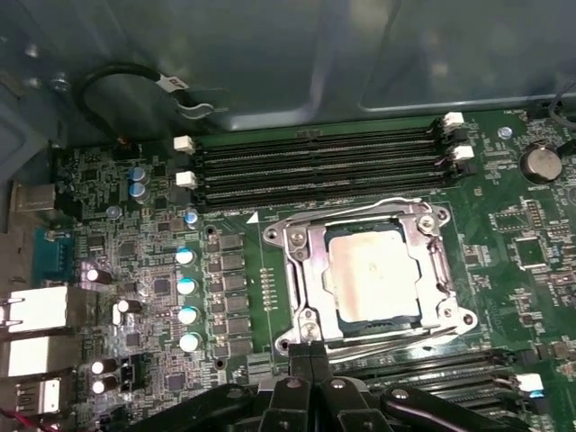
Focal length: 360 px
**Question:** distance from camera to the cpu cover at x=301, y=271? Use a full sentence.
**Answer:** Measured from the camera, the cpu cover at x=301, y=271 is 18.0 cm away.

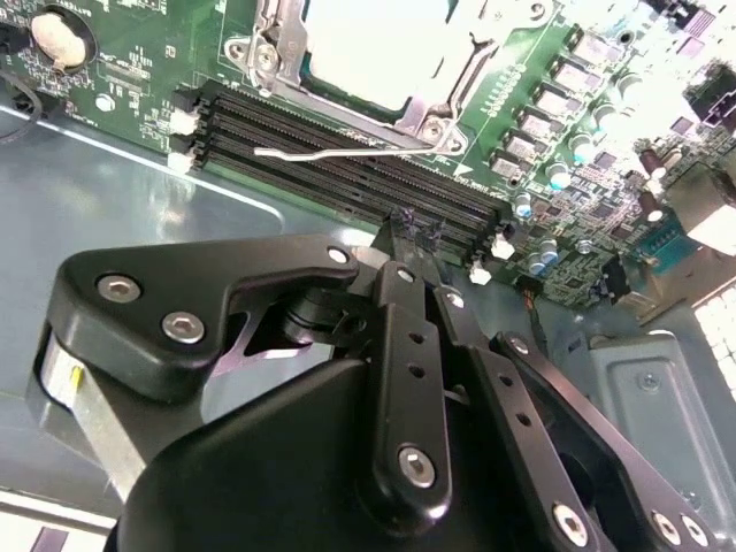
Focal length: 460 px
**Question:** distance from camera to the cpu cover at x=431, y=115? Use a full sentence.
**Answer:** Measured from the camera, the cpu cover at x=431, y=115 is 17.8 cm away.

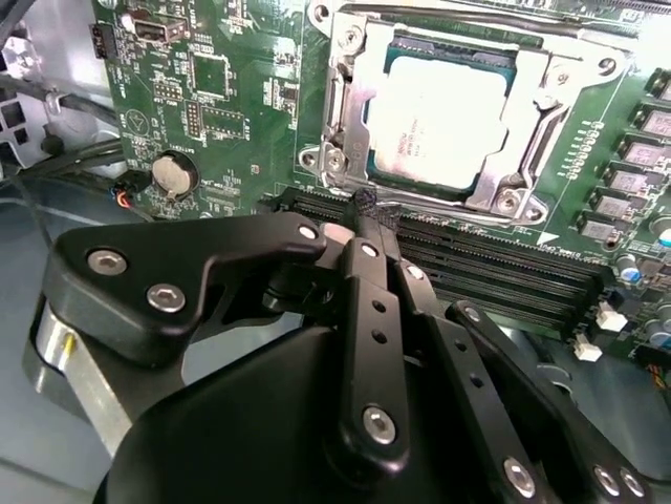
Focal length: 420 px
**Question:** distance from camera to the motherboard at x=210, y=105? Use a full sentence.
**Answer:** Measured from the camera, the motherboard at x=210, y=105 is 17.7 cm away.

